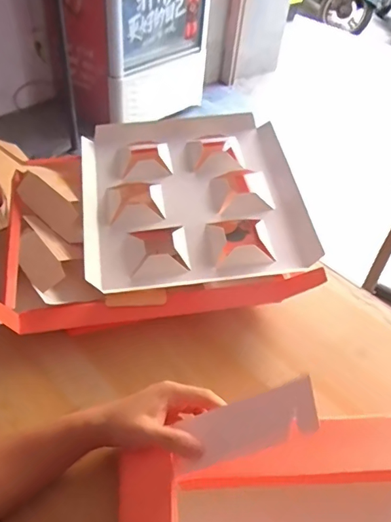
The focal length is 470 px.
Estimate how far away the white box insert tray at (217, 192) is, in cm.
76.0
